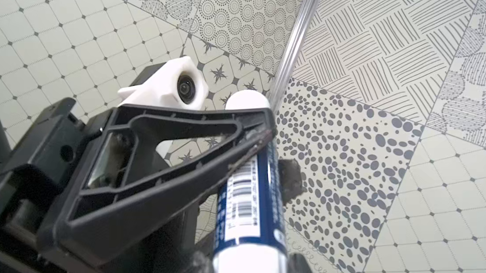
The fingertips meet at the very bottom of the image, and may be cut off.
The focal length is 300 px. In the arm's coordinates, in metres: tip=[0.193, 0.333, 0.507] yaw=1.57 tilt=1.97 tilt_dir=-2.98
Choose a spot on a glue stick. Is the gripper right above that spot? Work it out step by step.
Glue stick: at (248, 262)
Going straight down, the gripper lands at: (248, 272)
Error right in the picture ≈ -0.003 m
Error up in the picture ≈ -0.010 m, after correcting for the viewing angle (in raw pixels, the point is above the landing spot)
Picture right, in the arm's axes = (cos(yaw), sin(yaw)) = (cos(1.57), sin(1.57)) = (0.001, 1.000)
Picture up, in the arm's axes = (-sin(yaw), cos(yaw)) = (-1.000, 0.001)
Move = error right × picture right + error up × picture up = -0.003 × (0.001, 1.000) + (-0.010) × (-1.000, 0.001) = (0.010, -0.003) m
Goal = tip + move = (0.193, 0.333) + (0.010, -0.003) = (0.203, 0.330) m
Distance to move = √(0.010² + (-0.003)²) = 0.010 m
Lined up (within 0.02 m)? 0.010 < 0.02, so yes
